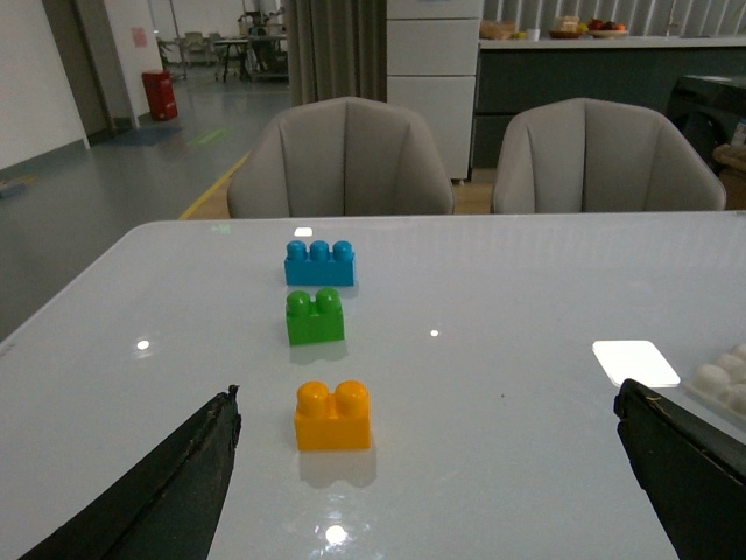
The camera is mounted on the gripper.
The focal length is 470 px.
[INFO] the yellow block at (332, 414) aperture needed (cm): 6.2
